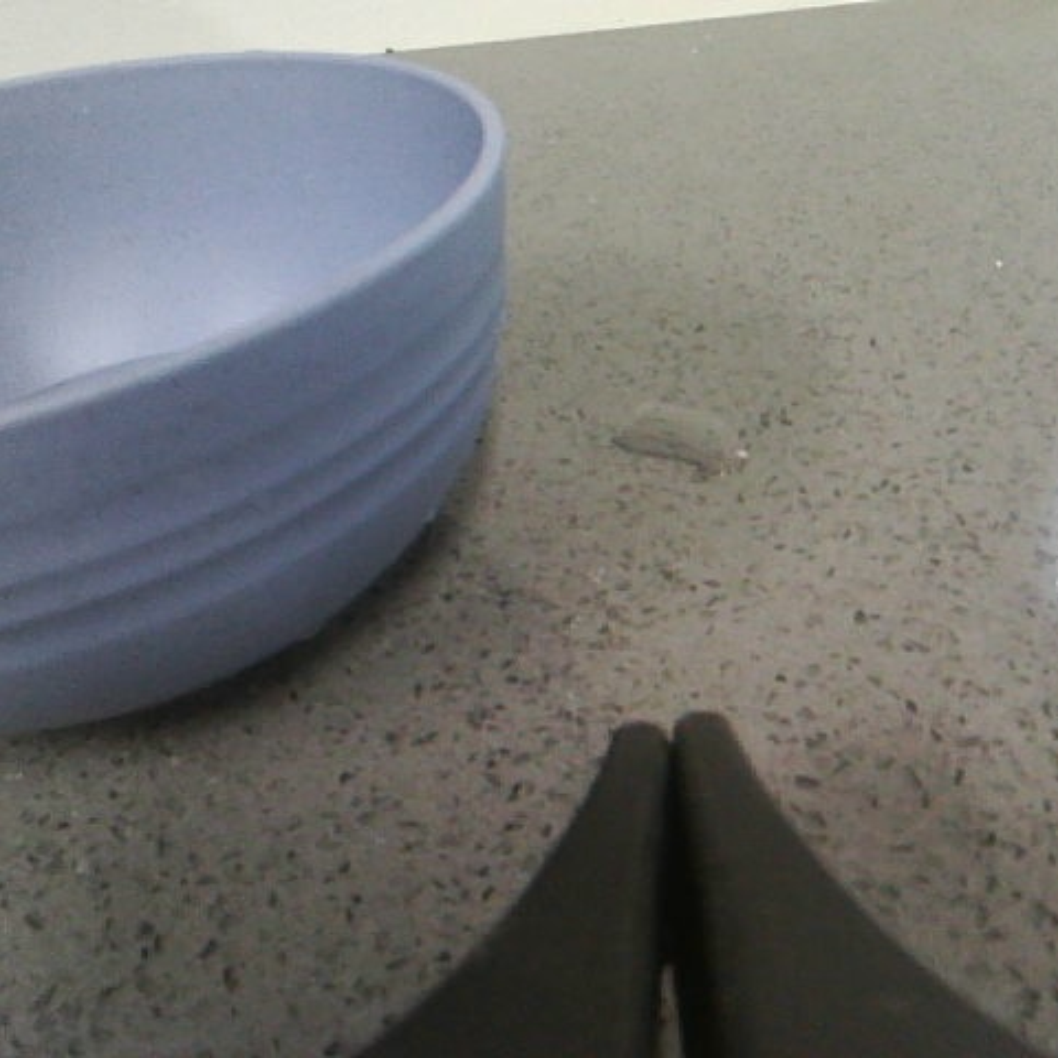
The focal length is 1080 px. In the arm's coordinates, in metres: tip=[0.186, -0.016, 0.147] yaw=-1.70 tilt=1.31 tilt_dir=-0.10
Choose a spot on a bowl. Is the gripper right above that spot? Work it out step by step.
Bowl: at (234, 274)
Where the gripper would land: (708, 957)
Offset right in the image ≈ -0.086 m
Offset up in the image ≈ 0.130 m
Image right, in the arm's axes = (cos(yaw), sin(yaw)) = (cos(-1.70), sin(-1.70)) = (-0.129, -0.992)
Image up, in the arm's axes = (-sin(yaw), cos(yaw)) = (0.992, -0.129)
Move = offset right · image right + offset up · image up = -0.086 · (-0.129, -0.992) + 0.130 · (0.992, -0.129) = (0.140, 0.069) m
Target = tip + move = (0.186, -0.016) + (0.140, 0.069) = (0.326, 0.053) m
Distance to move = √(0.140² + 0.069²) = 0.156 m
Lined up (within 0.02 m)? 0.156 ≥ 0.02, so no
